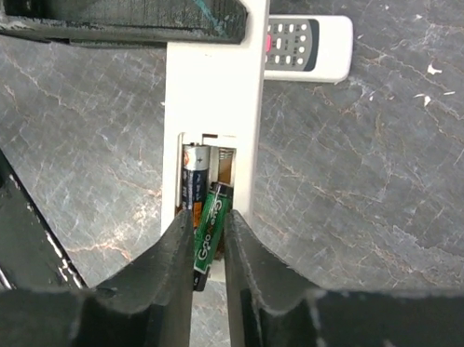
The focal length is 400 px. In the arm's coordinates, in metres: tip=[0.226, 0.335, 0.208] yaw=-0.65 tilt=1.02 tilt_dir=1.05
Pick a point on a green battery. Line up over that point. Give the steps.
Green battery: pixel (222, 192)
Where the gripper would land: (213, 217)
Error right in the picture ≈ 0.004 m
Error up in the picture ≈ 0.010 m
Picture right, in the arm's axes = (cos(yaw), sin(yaw)) = (cos(-0.65), sin(-0.65)) = (0.796, -0.605)
Picture up, in the arm's axes = (-sin(yaw), cos(yaw)) = (0.605, 0.796)
Move = error right × picture right + error up × picture up = 0.004 × (0.796, -0.605) + 0.010 × (0.605, 0.796) = (0.009, 0.006) m
Goal = tip + move = (0.226, 0.335) + (0.009, 0.006) = (0.235, 0.341) m
Length of the move = √(0.009² + 0.006²) = 0.011 m
Lined up before the move (within 0.02 m)? 0.011 < 0.02, so yes
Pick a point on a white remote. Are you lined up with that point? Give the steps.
White remote: pixel (309, 40)
Where the gripper would land: (213, 217)
Error right in the picture ≈ 0.044 m
Error up in the picture ≈ 0.145 m
Picture right, in the arm's axes = (cos(yaw), sin(yaw)) = (cos(-0.65), sin(-0.65)) = (0.796, -0.605)
Picture up, in the arm's axes = (-sin(yaw), cos(yaw)) = (0.605, 0.796)
Move = error right × picture right + error up × picture up = 0.044 × (0.796, -0.605) + 0.145 × (0.605, 0.796) = (0.123, 0.089) m
Goal = tip + move = (0.226, 0.335) + (0.123, 0.089) = (0.349, 0.424) m
Length of the move = √(0.123² + 0.089²) = 0.152 m
Lined up (within 0.02 m)? 0.152 ≥ 0.02, so no
